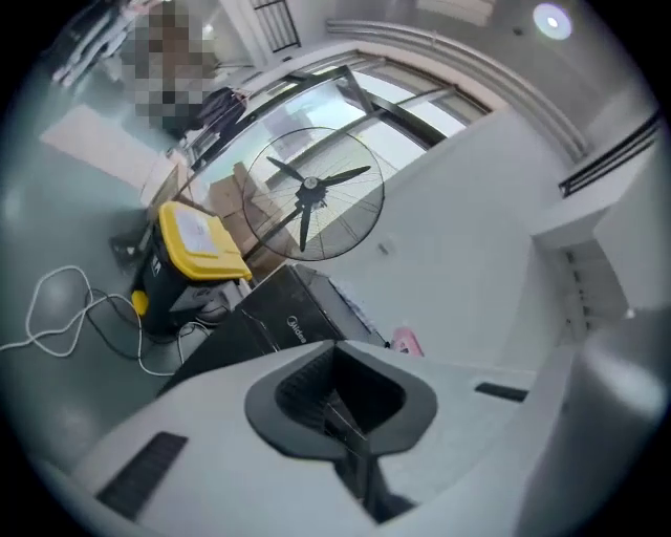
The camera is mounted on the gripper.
<question>Is the yellow-lidded black bin near [190, 246] or point [381, 303] the nearer one?</question>
<answer>the yellow-lidded black bin near [190, 246]</answer>
<question>Which one is more in the foreground, point [231, 296] or the large round standing fan near [312, 194]?</question>
<answer>the large round standing fan near [312, 194]</answer>
<question>distance camera point [271, 218]
[m]</question>
<answer>0.924 metres</answer>
<question>What is the depth value of point [325, 300] in m?</question>
<answer>0.301 metres</answer>
<question>the depth at point [345, 170] in m?</question>
<answer>0.809 metres</answer>
<question>Compared with point [228, 288], is point [404, 255] closer to the camera?</question>
<answer>yes</answer>
<question>Judging from the image, how far is the yellow-lidded black bin near [190, 246] from the large round standing fan near [312, 194] in m?</question>
<answer>0.616 metres</answer>
